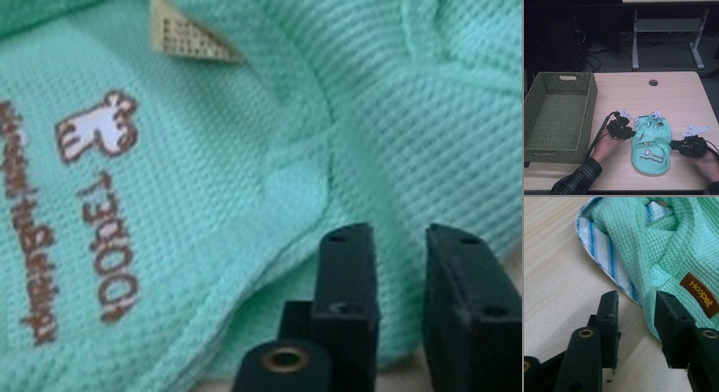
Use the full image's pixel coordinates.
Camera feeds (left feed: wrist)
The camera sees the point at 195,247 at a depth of 0.12 metres.
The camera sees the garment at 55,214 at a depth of 0.14 metres.
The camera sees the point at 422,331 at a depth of 0.09 metres.
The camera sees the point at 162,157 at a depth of 0.14 metres.
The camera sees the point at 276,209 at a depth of 0.12 metres.
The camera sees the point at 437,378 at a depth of 0.08 metres.
